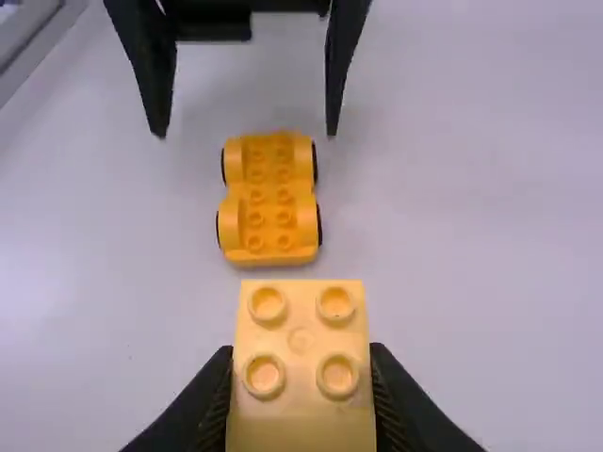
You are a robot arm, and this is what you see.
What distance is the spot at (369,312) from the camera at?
0.207 meters
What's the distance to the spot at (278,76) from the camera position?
0.312 meters
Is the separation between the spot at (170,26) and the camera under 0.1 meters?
No
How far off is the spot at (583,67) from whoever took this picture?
0.305 meters
